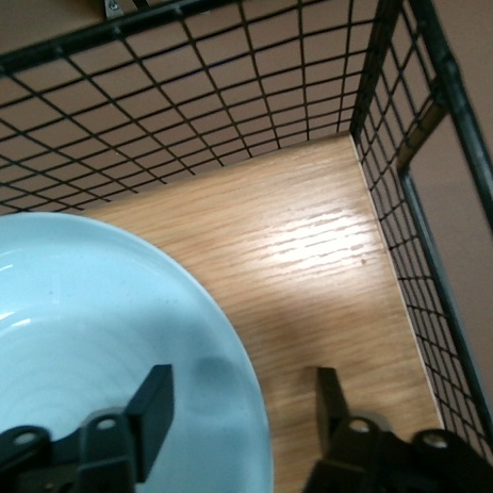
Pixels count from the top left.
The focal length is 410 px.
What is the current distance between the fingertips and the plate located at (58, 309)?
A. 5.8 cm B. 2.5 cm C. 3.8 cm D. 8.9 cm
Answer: D. 8.9 cm
